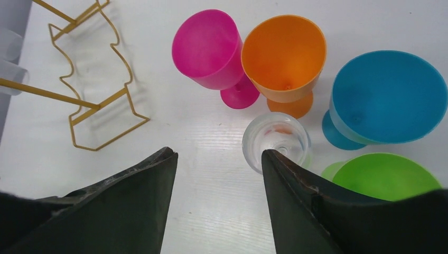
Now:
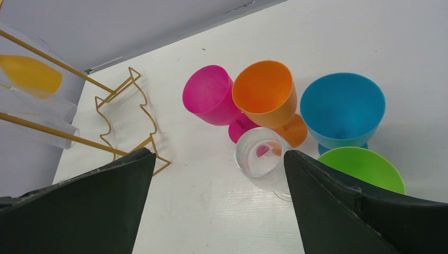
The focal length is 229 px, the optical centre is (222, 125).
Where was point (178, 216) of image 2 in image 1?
hidden
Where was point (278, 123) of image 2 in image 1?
[292, 99]
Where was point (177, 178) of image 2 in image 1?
[157, 138]
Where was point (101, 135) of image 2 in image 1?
[61, 77]
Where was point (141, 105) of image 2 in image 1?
[112, 45]
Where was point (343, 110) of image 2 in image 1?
[370, 91]
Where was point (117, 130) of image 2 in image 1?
[81, 73]
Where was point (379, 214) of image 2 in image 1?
on the gripper
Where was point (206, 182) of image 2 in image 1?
[191, 146]
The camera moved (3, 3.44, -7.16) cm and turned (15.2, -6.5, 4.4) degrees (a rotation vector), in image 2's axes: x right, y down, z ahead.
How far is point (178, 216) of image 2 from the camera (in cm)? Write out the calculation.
In image 1: hidden, so can't triangulate
Estimated depth ≈ 47.0 cm
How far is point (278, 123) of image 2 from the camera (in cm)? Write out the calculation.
In image 1: (292, 99)
Lens distortion: small
Corrected for the turn = (292, 99) rotated by (-15.2, 6.5, -4.4) degrees = (322, 154)
Shift in x = 322 - 278 = 44 px
Pixels from centre = 322 - 222 = 100 px
Depth = (focal length × move right - pixels from centre × move ahead) / shift = (229 × 3 - 100 × (-7.16)) / 44 = (687 - (-716)) / 44 = 1403 / 44 = 31.9 cm
